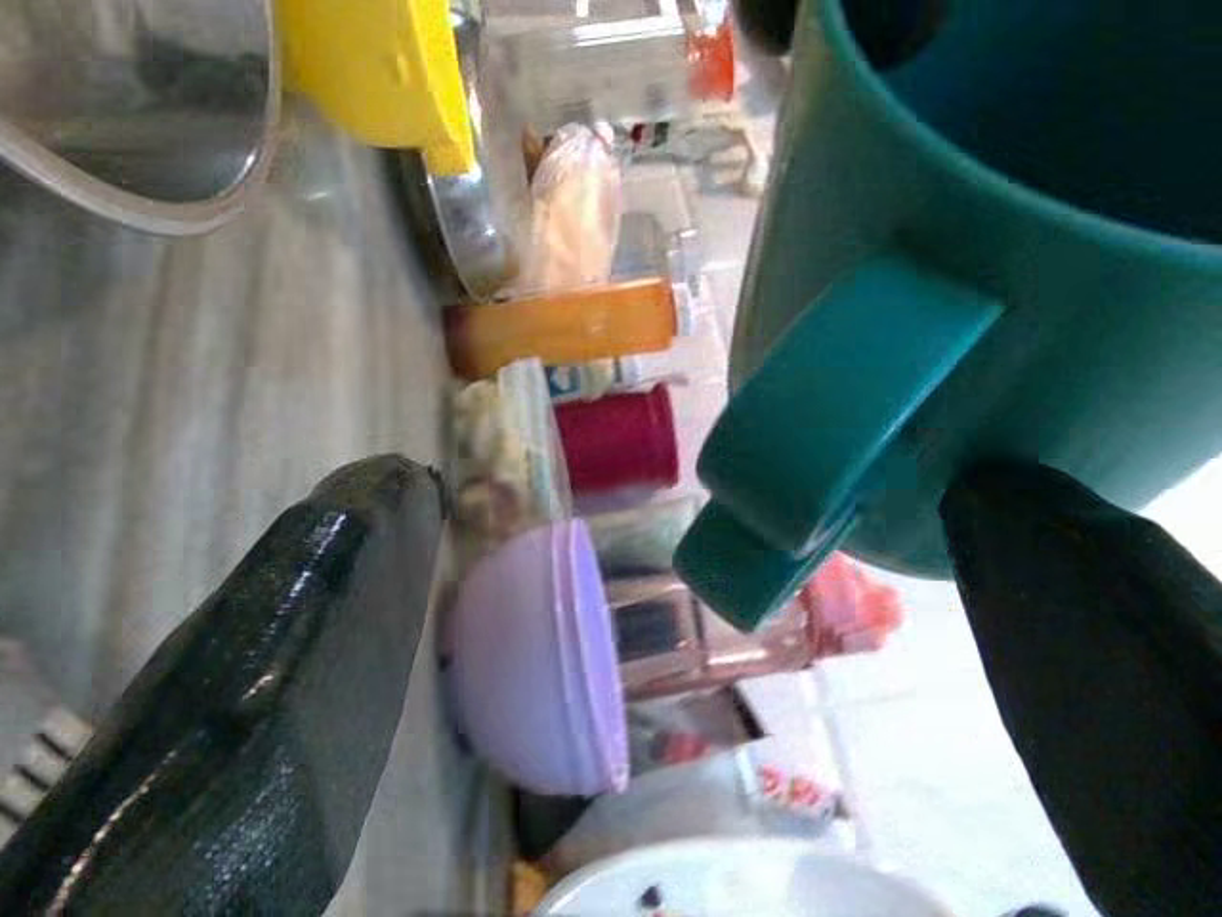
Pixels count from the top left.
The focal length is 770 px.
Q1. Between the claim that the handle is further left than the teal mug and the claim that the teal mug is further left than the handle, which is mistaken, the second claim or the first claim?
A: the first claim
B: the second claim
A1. B: the second claim

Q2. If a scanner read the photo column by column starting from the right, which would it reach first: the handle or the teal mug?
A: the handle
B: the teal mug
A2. B: the teal mug

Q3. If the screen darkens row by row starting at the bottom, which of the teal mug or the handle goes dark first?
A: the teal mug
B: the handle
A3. B: the handle

